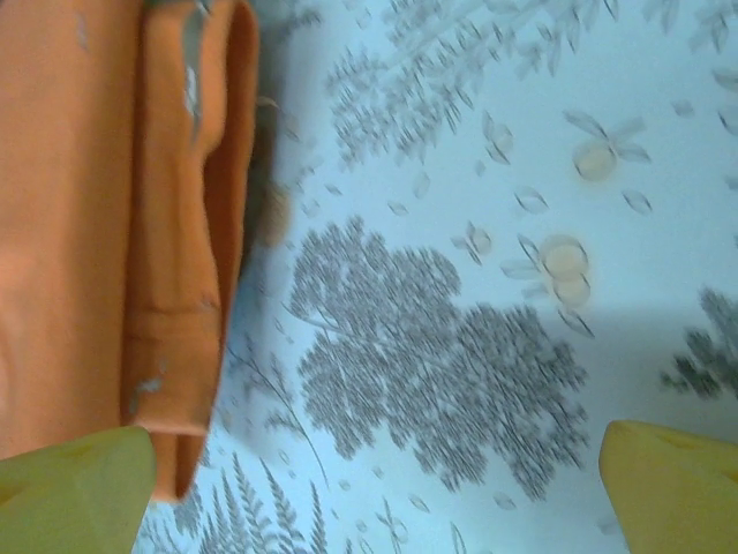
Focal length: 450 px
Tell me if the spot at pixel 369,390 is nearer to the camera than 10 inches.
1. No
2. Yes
2. Yes
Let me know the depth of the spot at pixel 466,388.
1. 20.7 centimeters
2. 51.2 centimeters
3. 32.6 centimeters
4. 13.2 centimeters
4. 13.2 centimeters
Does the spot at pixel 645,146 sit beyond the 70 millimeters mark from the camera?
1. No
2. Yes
2. Yes
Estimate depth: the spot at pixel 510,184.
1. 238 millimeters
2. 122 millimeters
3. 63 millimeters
2. 122 millimeters
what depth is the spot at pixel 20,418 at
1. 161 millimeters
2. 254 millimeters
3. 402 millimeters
1. 161 millimeters
